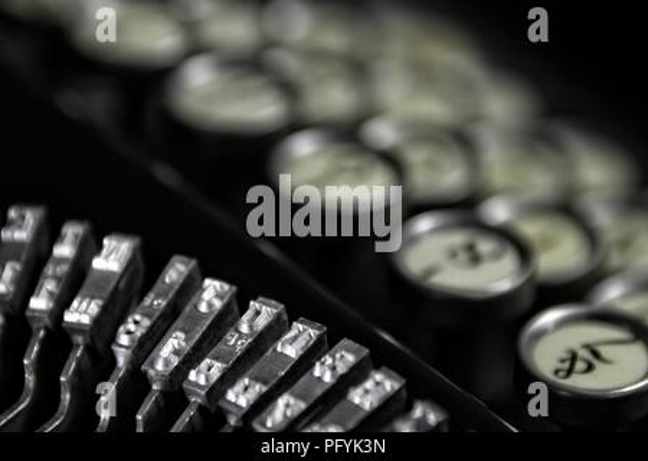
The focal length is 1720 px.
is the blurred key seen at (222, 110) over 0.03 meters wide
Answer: No
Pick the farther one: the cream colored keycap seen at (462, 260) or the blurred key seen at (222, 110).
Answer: The blurred key
